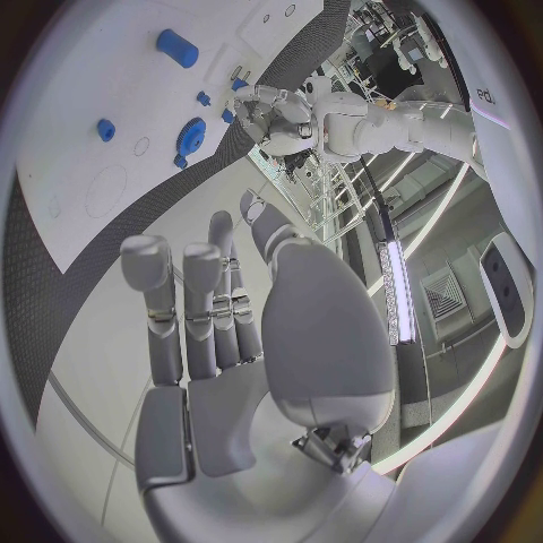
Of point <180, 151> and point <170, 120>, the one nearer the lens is point <170, 120>.
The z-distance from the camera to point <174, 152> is 21.3 cm.
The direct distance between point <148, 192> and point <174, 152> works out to 8.1 cm.
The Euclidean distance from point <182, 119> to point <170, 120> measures 2.7 cm.
